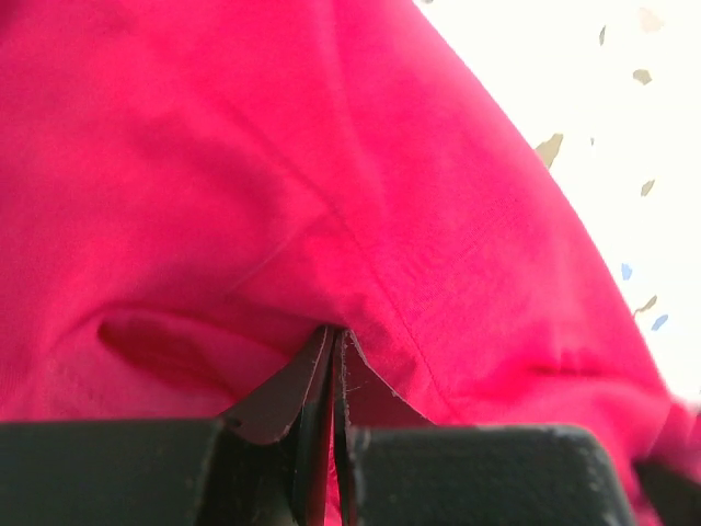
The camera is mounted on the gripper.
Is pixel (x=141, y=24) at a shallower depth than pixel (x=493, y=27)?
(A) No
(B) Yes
B

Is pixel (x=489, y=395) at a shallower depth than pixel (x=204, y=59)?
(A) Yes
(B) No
B

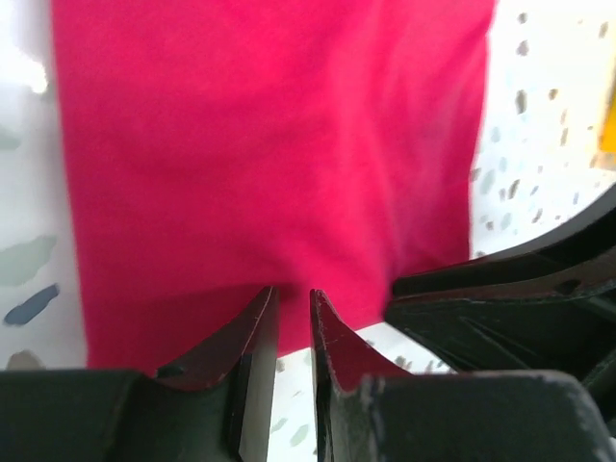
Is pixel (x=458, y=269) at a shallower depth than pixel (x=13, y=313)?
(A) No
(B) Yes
A

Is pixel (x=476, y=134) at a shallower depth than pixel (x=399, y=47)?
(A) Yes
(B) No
B

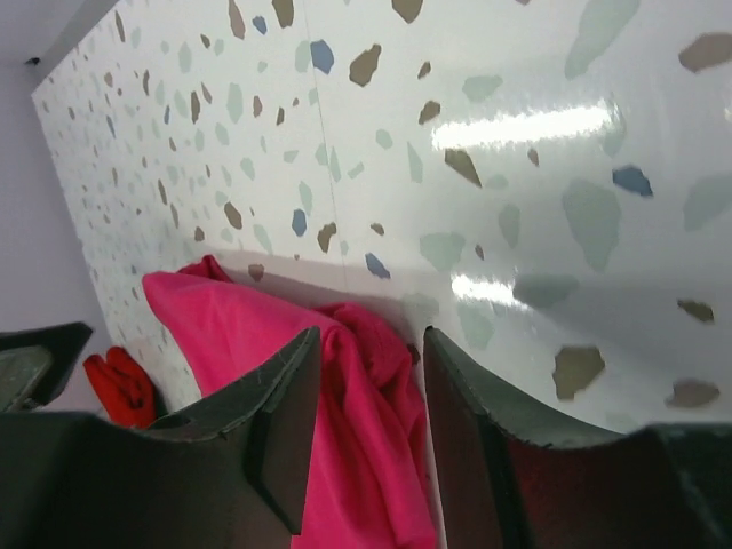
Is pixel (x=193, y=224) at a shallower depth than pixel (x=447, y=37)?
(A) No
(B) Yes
A

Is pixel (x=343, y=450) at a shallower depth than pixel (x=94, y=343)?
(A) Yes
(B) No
A

